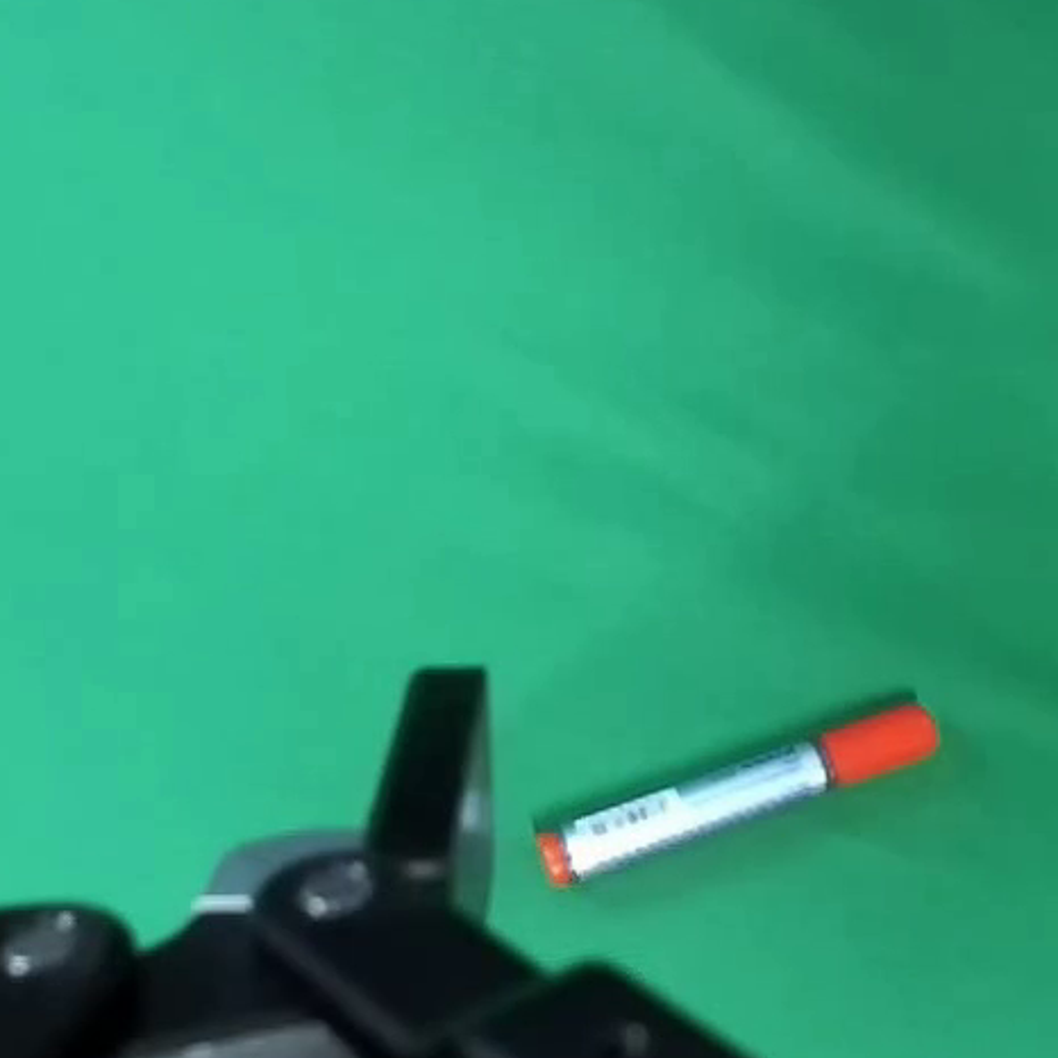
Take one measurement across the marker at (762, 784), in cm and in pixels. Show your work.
Real size ~ 12.7 cm
Edges: (544, 861), (934, 724)
Size in pixels = sqrt((934 - 544)**2 + (861 - 724)**2) = 413 px
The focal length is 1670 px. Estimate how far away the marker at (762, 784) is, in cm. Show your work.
Distance = focal length * real size / size in pixels = 1670 * 12.7 / 413 = 51.4 cm
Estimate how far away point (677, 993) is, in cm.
53.3
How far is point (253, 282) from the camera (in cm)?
44.1
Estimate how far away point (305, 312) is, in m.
0.446
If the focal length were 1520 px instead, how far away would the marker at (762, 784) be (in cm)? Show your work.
Distance = focal length * real size / size in pixels = 1520 * 12.7 / 413 = 46.7 cm
